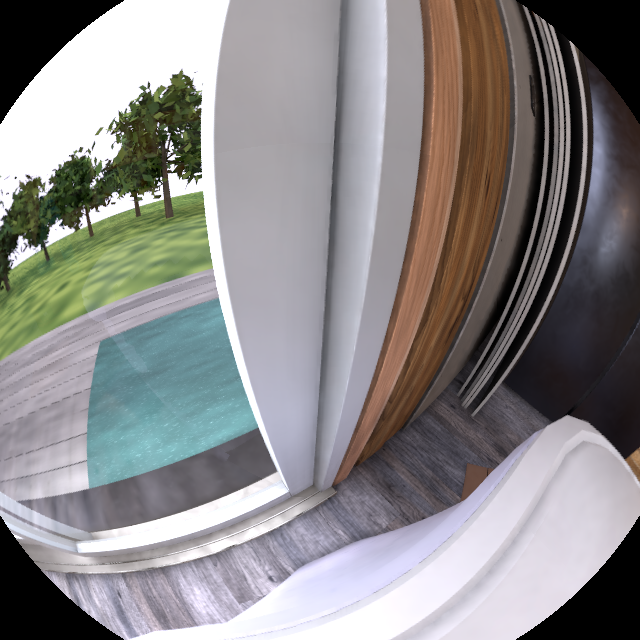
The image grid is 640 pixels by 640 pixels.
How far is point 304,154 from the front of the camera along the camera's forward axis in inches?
4.13

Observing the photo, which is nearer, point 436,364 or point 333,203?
point 333,203

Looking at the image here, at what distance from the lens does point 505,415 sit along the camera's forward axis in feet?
2.33

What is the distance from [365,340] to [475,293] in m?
0.36

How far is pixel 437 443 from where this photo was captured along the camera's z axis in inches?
25.91

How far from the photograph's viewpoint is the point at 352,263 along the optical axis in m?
0.14

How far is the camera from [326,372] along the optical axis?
22.7 centimetres

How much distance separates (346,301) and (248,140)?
4.83 inches

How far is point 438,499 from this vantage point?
487 mm

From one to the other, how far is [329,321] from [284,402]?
3.88 inches

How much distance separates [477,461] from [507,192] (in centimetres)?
84.6

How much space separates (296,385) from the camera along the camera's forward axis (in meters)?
0.22

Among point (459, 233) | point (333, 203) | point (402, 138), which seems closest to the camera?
point (402, 138)

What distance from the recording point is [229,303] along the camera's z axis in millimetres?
131

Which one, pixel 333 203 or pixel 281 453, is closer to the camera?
pixel 333 203

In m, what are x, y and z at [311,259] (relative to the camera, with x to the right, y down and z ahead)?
(-0.006, -0.041, 0.149)

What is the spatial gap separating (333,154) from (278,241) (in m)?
0.07

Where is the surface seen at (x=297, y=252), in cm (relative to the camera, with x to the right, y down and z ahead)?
(-1.4, -4.3, 14.0)

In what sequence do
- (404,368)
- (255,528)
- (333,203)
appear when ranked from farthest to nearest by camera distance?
1. (255,528)
2. (404,368)
3. (333,203)

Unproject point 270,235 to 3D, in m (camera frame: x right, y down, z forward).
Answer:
(-0.029, -0.049, 0.123)

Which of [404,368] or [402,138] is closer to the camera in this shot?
[402,138]

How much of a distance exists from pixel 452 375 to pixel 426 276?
0.79 meters

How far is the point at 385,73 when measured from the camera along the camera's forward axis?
64 mm
